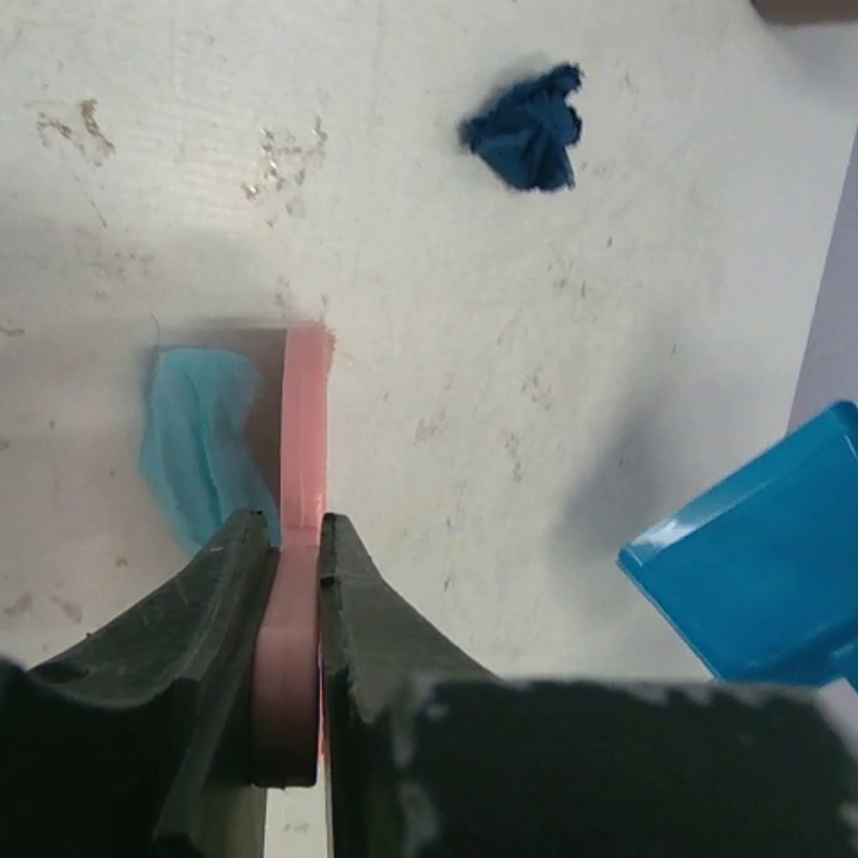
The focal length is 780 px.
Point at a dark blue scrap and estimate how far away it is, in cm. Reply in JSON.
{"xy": [522, 134], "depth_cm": 29.3}
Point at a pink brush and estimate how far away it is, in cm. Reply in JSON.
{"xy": [290, 767], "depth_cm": 4.9}
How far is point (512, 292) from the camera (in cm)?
34.1
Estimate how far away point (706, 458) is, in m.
0.521
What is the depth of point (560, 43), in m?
0.321
